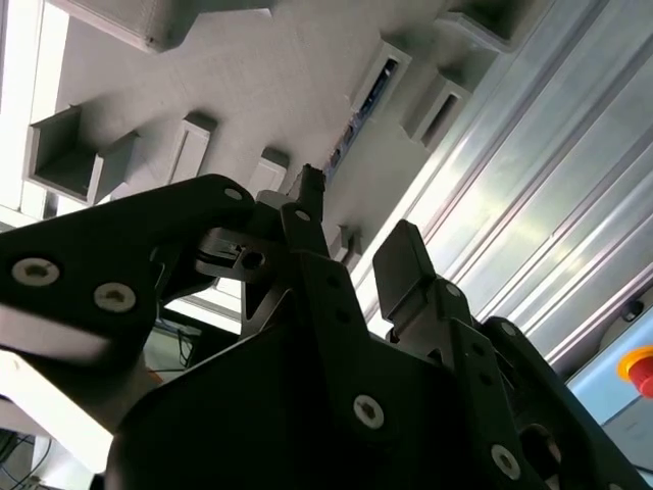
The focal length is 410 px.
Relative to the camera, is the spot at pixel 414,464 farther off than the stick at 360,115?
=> no
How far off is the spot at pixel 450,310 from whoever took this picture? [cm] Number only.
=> 11.4
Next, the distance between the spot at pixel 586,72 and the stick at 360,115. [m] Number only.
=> 0.128
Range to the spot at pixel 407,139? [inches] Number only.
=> 9.3
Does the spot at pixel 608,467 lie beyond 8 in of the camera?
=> no
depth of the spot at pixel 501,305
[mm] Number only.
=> 306
